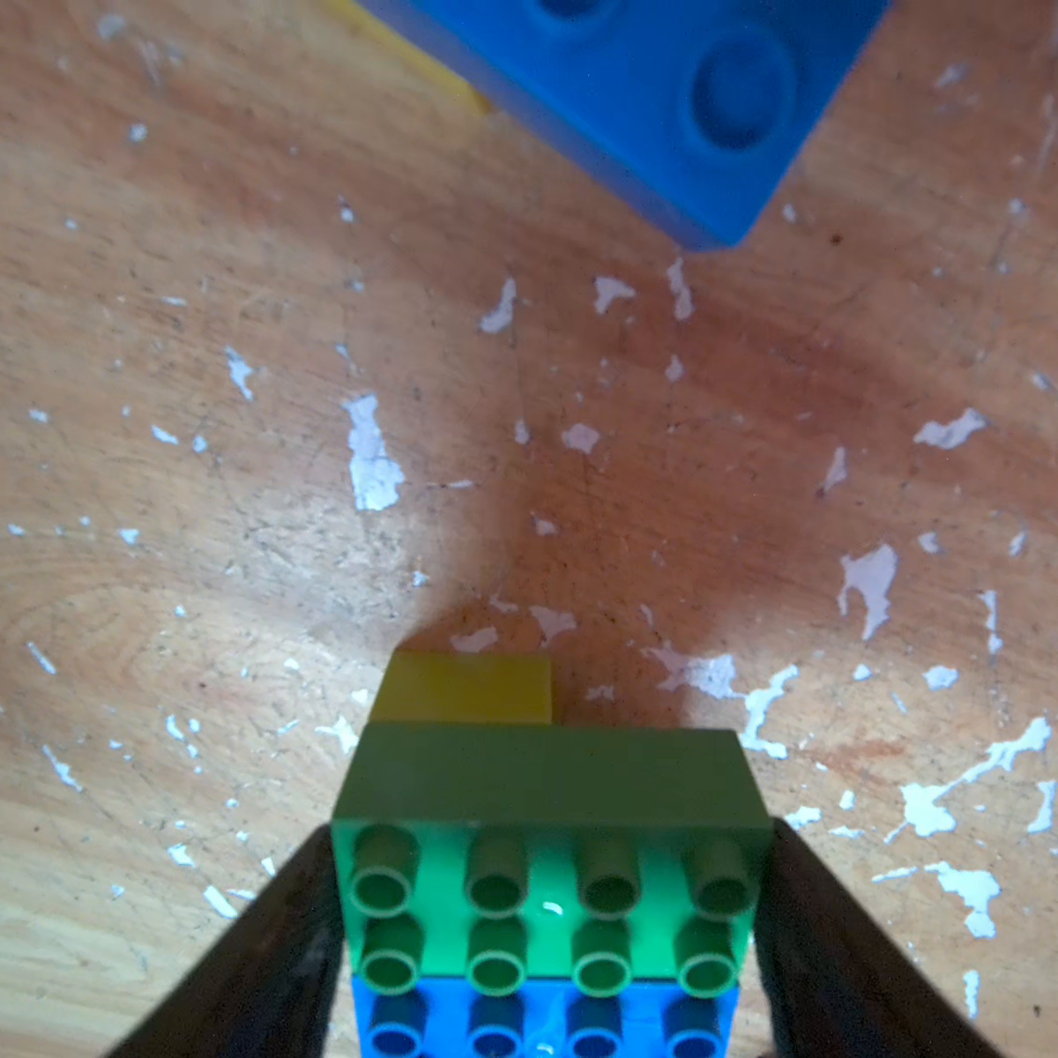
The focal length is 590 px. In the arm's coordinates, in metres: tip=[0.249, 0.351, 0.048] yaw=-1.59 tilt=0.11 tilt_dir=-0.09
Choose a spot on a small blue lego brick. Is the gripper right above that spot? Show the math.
Small blue lego brick: at (444, 1019)
Spot straight below the gripper: (558, 855)
Offset right in the image ≈ -0.018 m
Offset up in the image ≈ -0.023 m
Image right, in the arm's axes = (cos(yaw), sin(yaw)) = (cos(-1.59), sin(-1.59)) = (-0.019, -1.000)
Image up, in the arm's axes = (-sin(yaw), cos(yaw)) = (1.000, -0.019)
Move = offset right * image right + offset up * image up = -0.018 * (-0.019, -1.000) + (-0.023) * (1.000, -0.019) = (-0.023, 0.018) m
Target = tip + move = (0.249, 0.351) + (-0.023, 0.018) = (0.226, 0.369) m
Length of the move = sqrt((-0.023)^2 + 0.018^2) = 0.029 m
Lined up (within 0.02 m)? 0.029 >= 0.02, so no
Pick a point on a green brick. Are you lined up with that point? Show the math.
Green brick: at (515, 802)
Spot straight below the gripper: (558, 855)
Offset right in the image ≈ -0.006 m
Offset up in the image ≈ 0.014 m
Image right, in the arm's axes = (cos(yaw), sin(yaw)) = (cos(-1.59), sin(-1.59)) = (-0.019, -1.000)
Image up, in the arm's axes = (-sin(yaw), cos(yaw)) = (1.000, -0.019)
Move = offset right * image right + offset up * image up = -0.006 * (-0.019, -1.000) + 0.014 * (1.000, -0.019) = (0.014, 0.006) m
Target = tip + move = (0.249, 0.351) + (0.014, 0.006) = (0.263, 0.357) m
Length of the move = sqrt(0.014^2 + 0.006^2) = 0.015 m
Lined up (within 0.02 m)? 0.015 < 0.02, so yes
